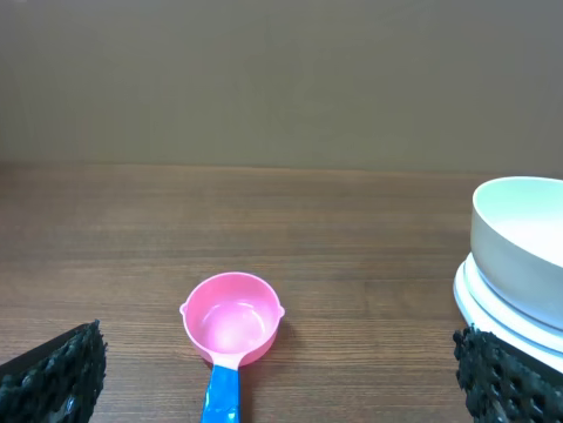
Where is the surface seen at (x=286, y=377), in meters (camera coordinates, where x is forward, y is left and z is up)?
(0.281, -0.004, -0.123)

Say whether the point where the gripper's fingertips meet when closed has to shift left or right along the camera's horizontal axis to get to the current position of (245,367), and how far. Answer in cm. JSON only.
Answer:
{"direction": "left", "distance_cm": 2.8}

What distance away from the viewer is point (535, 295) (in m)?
0.26

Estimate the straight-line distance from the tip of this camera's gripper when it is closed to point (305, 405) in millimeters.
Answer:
195

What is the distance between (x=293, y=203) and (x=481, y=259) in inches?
10.29

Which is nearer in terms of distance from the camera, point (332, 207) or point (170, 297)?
point (170, 297)

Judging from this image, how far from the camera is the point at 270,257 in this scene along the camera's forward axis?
407 mm

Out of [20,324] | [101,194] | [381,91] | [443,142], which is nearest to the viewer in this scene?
[20,324]

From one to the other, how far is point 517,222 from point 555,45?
1.125 feet

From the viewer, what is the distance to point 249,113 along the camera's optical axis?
1.914 feet

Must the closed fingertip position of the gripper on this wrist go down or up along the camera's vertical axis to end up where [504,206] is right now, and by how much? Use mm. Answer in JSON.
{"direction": "up", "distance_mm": 39}

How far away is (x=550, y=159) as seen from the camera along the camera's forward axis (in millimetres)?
612

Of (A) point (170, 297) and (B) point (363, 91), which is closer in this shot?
(A) point (170, 297)

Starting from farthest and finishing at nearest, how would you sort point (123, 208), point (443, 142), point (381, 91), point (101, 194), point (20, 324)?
point (443, 142), point (381, 91), point (101, 194), point (123, 208), point (20, 324)

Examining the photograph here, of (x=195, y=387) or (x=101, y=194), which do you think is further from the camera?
(x=101, y=194)

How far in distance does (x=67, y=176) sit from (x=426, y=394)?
1.791ft

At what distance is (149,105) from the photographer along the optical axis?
1.894ft

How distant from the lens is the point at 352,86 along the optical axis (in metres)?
0.56

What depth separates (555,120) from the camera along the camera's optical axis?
581 millimetres

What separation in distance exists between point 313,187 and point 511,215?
0.878 feet

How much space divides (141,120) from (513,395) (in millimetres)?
603

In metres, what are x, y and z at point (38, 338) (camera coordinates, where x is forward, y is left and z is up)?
(0.306, 0.194, -0.102)

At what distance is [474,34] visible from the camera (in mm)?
525

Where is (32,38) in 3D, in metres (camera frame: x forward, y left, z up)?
(0.533, 0.347, 0.241)

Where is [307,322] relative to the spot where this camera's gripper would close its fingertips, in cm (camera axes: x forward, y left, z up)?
(23.4, -2.2, -6.2)

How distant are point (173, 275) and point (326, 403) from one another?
19.4cm

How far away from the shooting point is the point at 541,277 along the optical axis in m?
0.25
